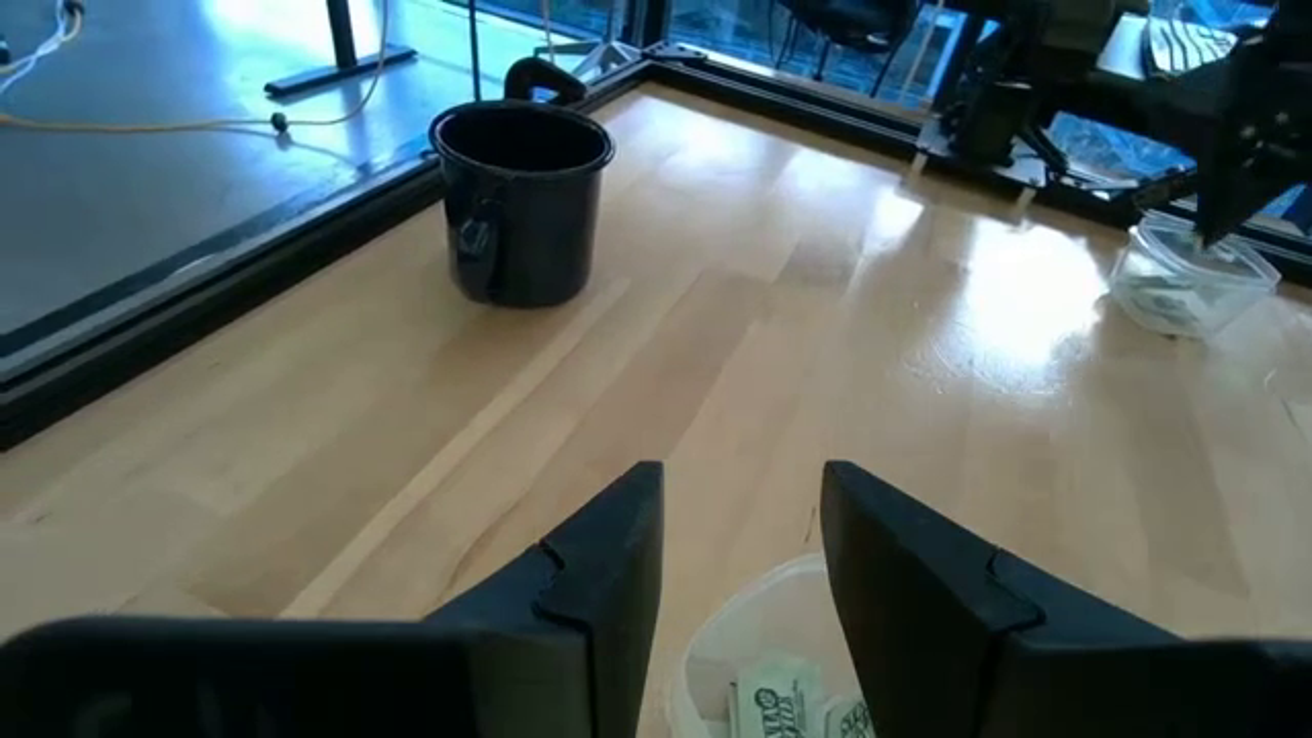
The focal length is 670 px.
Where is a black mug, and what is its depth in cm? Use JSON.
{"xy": [525, 152], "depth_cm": 41.6}
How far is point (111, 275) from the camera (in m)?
1.591
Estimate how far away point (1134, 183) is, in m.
0.647
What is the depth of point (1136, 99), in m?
0.778
